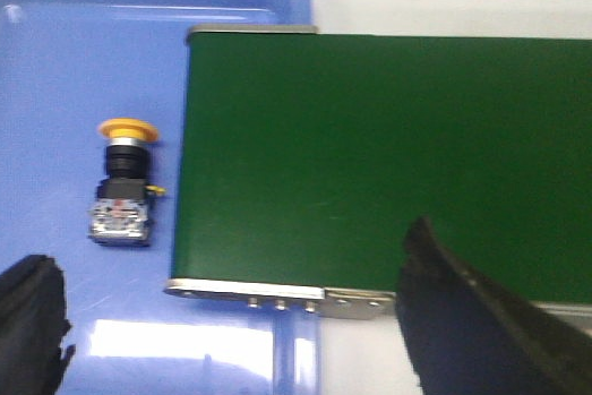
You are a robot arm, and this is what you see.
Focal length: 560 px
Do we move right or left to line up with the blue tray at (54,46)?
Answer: With respect to the fingers, the blue tray at (54,46) is located on the left.
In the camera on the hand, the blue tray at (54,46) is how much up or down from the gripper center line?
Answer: Viewed through the wrist-mounted camera, the blue tray at (54,46) is displaced vertically from the gripper's boresight by 0.3 inches up.
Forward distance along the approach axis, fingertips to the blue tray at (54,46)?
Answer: Depth-wise, along the approach, the blue tray at (54,46) lies in front of the fingers by 12.2 inches.
